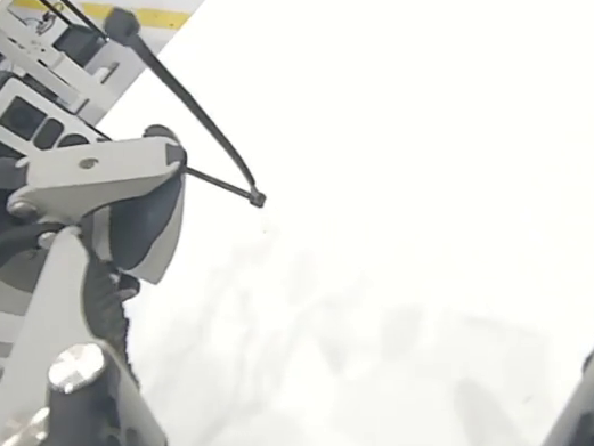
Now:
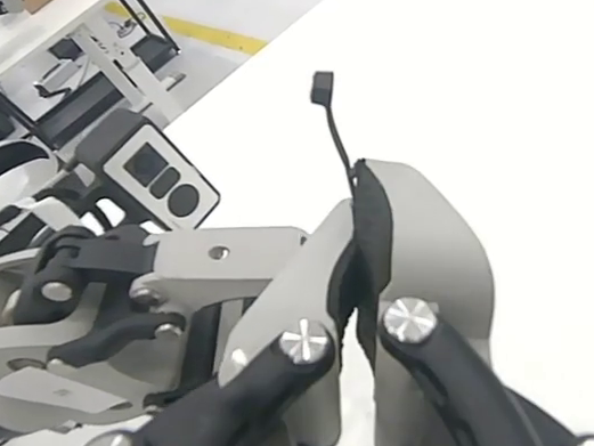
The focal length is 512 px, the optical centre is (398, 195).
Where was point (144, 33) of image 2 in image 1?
[65, 25]
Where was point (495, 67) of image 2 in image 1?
[427, 8]
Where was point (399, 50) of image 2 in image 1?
[327, 5]
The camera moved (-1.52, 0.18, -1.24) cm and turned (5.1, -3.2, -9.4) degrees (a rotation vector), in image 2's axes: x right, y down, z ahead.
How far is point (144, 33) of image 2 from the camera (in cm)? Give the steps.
In image 1: (65, 25)
Lens distortion: small
Corrected for the turn = (65, 25) rotated by (-5.1, 3.2, 9.4) degrees = (139, 32)
Disparity in x = 139 - 144 = -5 px, too small to triangulate
Depth by eye: about 252.1 cm
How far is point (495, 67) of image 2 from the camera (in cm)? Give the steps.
In image 1: (427, 8)
Lens distortion: small
Corrected for the turn = (427, 8) rotated by (-5.1, 3.2, 9.4) degrees = (480, 66)
Disparity in x = 480 - 495 = -15 px
Pixels from centre = 480 - 398 = 82 px
Depth = (focal length * move right - pixels from centre * move ahead) / disparity = (512 * (-1.52) - 82 * (-1.24)) / (-15) = (-778.24 - (-101.68)) / (-15) = -676.56 / (-15) = 45.1 cm
